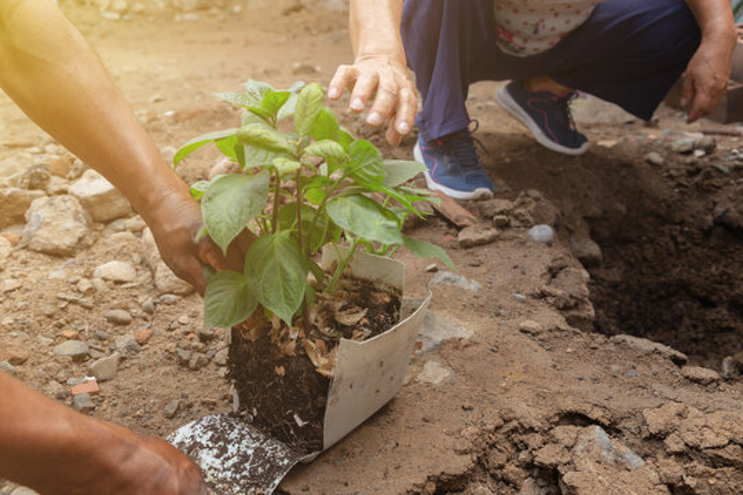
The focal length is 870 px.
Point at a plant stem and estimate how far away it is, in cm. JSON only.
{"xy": [302, 250], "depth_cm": 83.7}
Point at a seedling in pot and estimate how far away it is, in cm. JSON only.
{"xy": [299, 216], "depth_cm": 82.1}
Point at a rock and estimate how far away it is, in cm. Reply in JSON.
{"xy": [651, 348], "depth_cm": 107.2}
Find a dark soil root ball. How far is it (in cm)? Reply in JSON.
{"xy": [278, 392], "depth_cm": 86.9}
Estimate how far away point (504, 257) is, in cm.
125.3
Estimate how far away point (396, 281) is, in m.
0.904
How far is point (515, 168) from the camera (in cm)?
153.8
